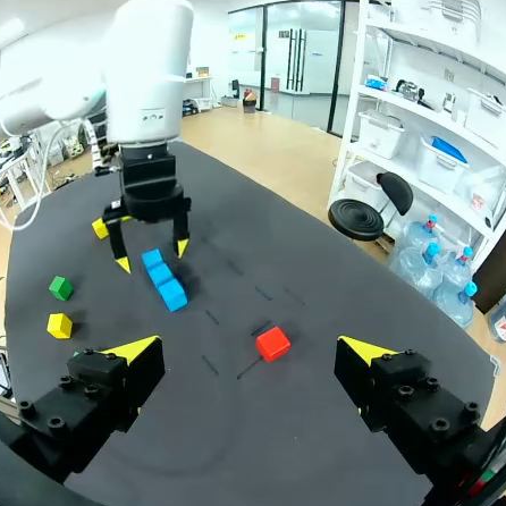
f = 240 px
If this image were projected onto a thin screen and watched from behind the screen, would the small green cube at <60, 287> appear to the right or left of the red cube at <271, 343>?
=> right
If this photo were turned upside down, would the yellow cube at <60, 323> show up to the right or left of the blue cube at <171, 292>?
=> right
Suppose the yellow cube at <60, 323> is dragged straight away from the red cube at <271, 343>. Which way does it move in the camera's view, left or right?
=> left
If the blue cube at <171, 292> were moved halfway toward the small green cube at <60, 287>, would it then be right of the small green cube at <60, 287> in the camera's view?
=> yes
